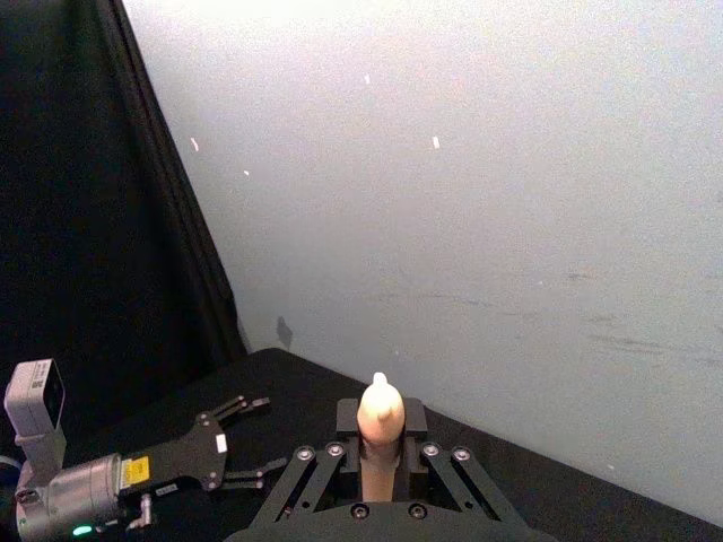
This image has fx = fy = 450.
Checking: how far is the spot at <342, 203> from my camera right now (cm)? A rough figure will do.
61 centimeters.

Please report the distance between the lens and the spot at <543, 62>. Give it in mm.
353 millimeters.

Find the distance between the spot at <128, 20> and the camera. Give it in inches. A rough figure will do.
36 inches.

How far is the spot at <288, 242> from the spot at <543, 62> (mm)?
502 millimeters.

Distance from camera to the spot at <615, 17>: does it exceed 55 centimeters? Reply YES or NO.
NO.

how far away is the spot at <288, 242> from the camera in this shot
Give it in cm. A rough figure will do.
76 centimeters.

